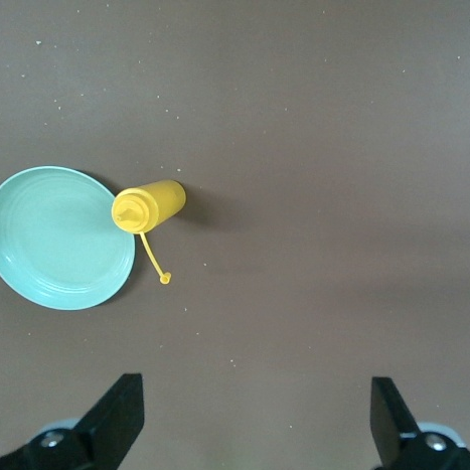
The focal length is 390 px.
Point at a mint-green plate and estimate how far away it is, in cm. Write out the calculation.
Location: (54, 244)
Edge pixels: (23, 171), (91, 306)
Size in the image = √((91 − 23)² + (306 − 171)²) = 151 px
Actual size ≈ 19.8 cm
Distance from the camera = focal length × actual size ÷ size in the image = 390 × 19.8 ÷ 151 = 51.1 cm
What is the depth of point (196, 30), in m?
0.482
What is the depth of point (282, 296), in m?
0.572
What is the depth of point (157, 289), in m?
0.564
